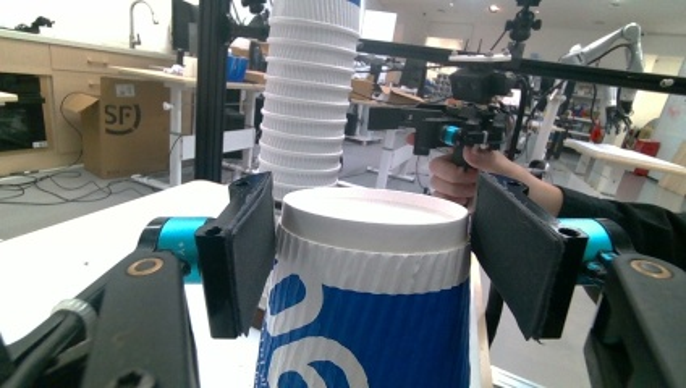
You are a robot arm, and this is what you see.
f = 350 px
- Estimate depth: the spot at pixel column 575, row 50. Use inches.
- 92.0in
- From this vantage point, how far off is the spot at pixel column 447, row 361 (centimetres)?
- 8.6cm
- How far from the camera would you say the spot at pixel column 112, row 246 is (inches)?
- 17.1in
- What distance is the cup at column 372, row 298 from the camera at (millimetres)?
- 78mm
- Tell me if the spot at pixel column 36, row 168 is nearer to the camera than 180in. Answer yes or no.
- yes
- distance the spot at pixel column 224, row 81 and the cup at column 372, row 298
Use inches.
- 56.2in
